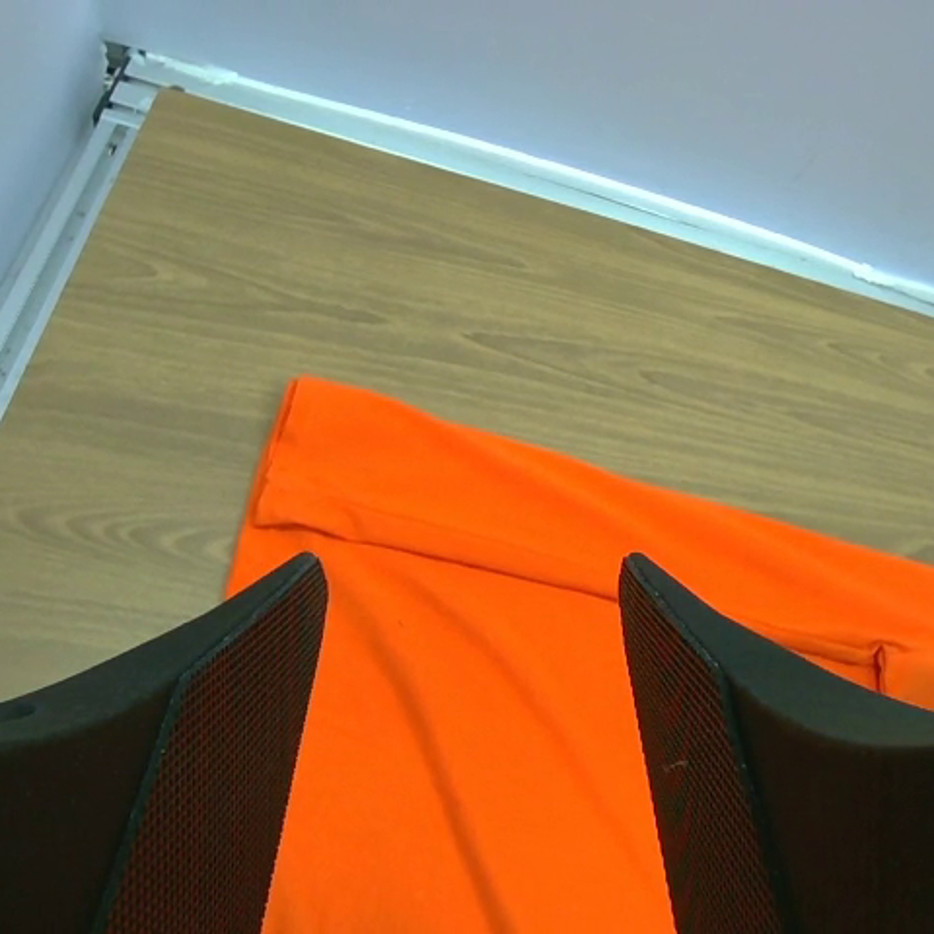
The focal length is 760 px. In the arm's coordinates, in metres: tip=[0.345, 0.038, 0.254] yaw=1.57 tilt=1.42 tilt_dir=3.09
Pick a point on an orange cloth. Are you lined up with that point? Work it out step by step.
Orange cloth: at (469, 796)
Where the gripper would land if it went straight down: (342, 763)
Offset right in the image ≈ 0.060 m
Offset up in the image ≈ -0.013 m
Image right, in the arm's axes = (cos(yaw), sin(yaw)) = (cos(1.57), sin(1.57)) = (0.001, 1.000)
Image up, in the arm's axes = (-sin(yaw), cos(yaw)) = (-1.000, 0.001)
Move = offset right × image right + offset up × image up = 0.060 × (0.001, 1.000) + (-0.013) × (-1.000, 0.001) = (0.013, 0.060) m
Goal = tip + move = (0.345, 0.038) + (0.013, 0.060) = (0.358, 0.098) m
Length of the move = √(0.013² + 0.060²) = 0.061 m
Lined up (within 0.02 m)? 0.061 ≥ 0.02, so no
